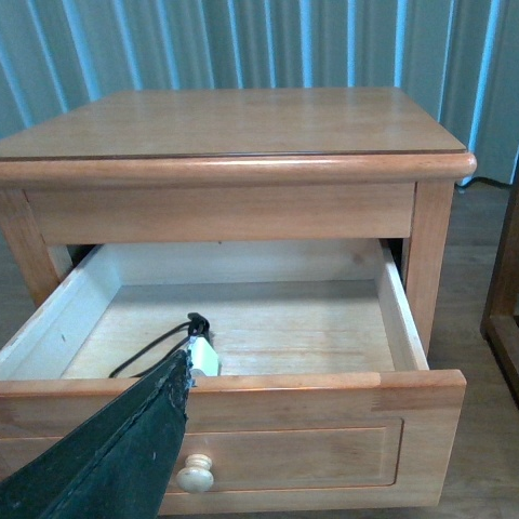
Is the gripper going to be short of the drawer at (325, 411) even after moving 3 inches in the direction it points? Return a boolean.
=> True
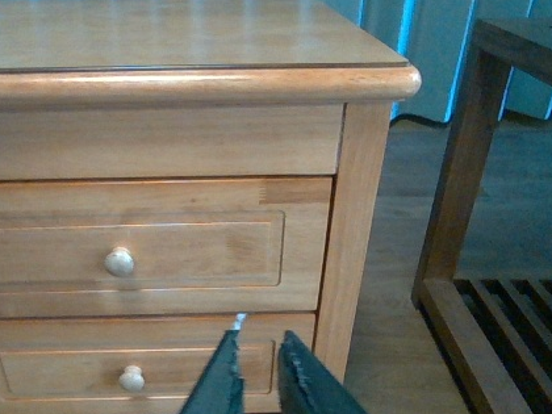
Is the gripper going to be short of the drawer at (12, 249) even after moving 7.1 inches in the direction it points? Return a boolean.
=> True
